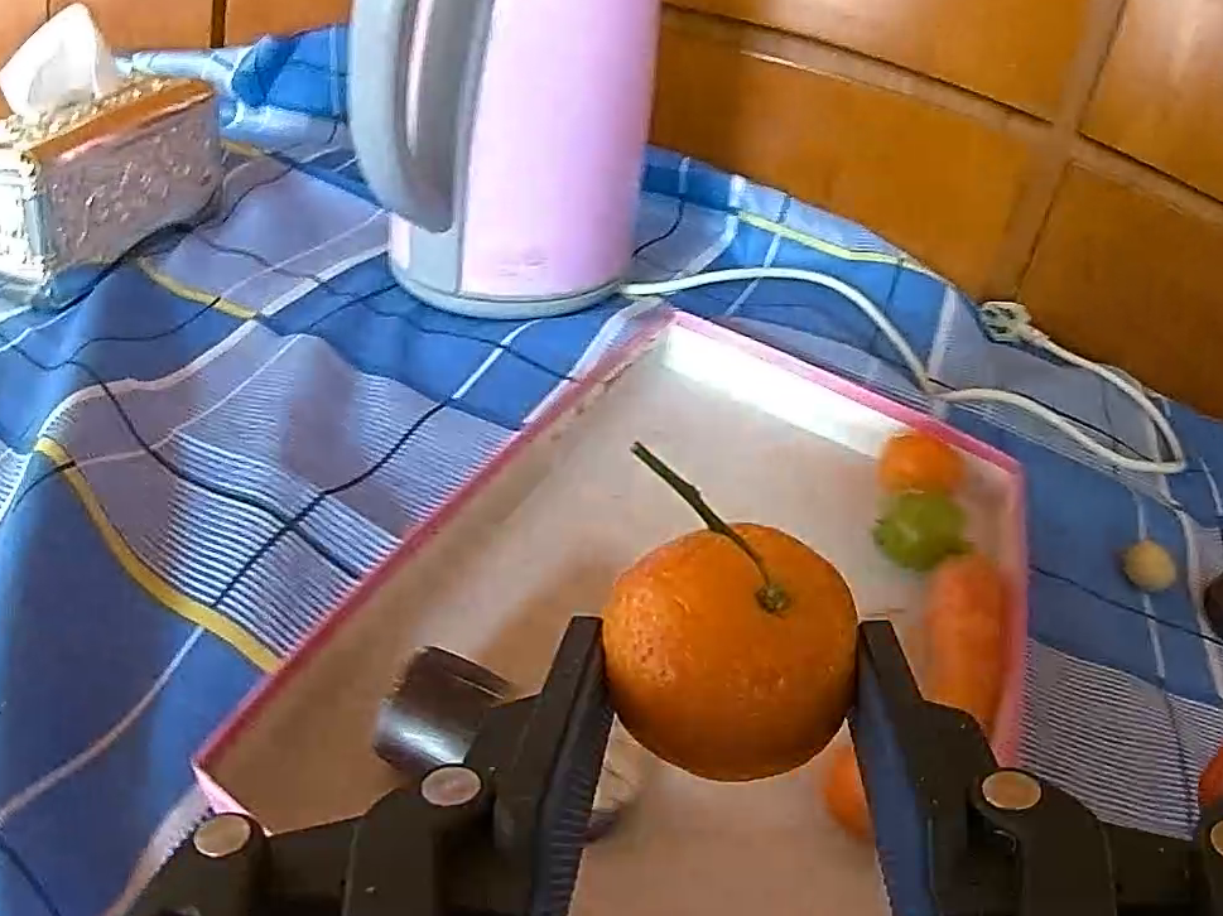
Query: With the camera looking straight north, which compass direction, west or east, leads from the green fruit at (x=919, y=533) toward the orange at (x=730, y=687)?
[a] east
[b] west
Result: b
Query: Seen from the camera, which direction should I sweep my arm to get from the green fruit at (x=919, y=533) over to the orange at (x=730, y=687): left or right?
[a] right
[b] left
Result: b
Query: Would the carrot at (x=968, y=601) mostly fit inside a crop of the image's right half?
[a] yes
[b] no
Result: a
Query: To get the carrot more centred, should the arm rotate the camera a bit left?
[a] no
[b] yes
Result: a
